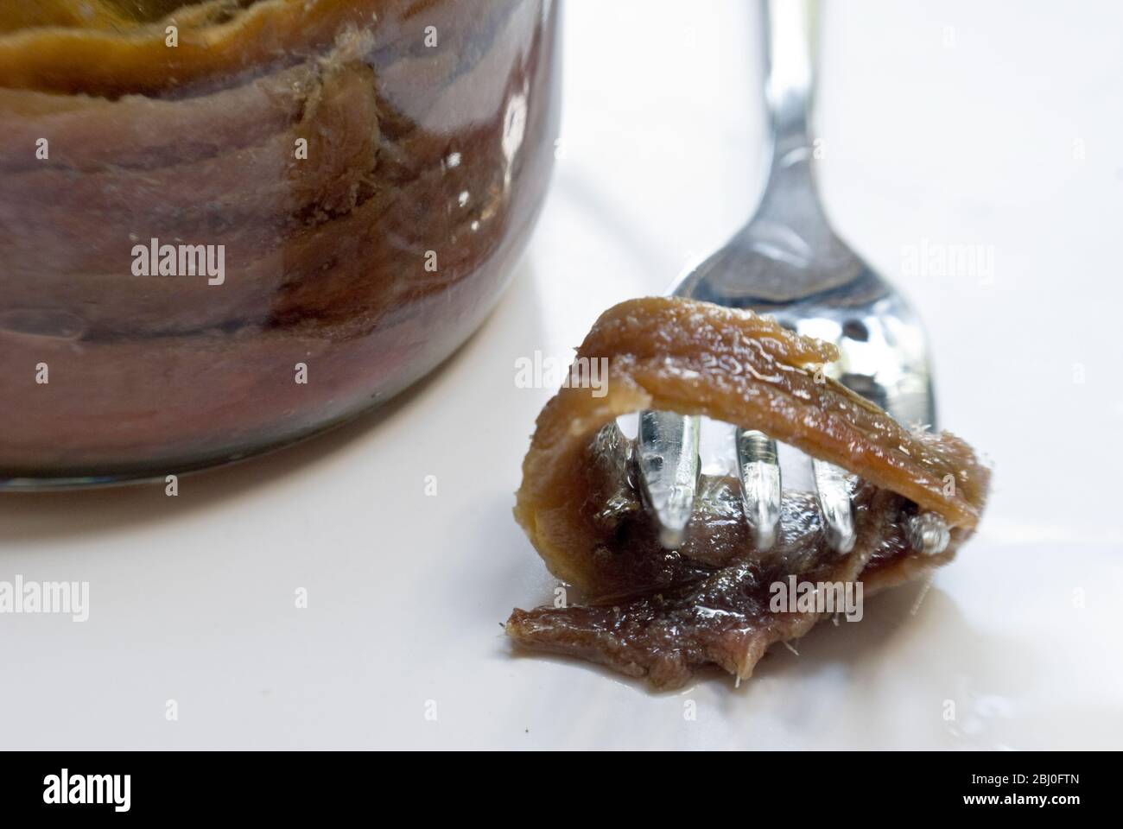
[INFO] the fork tine located at (669, 471) distance from viewpoint (millimetres): 164
[INFO] the curled anchovy fillet located at (719, 541) measured width (millimetres): 38
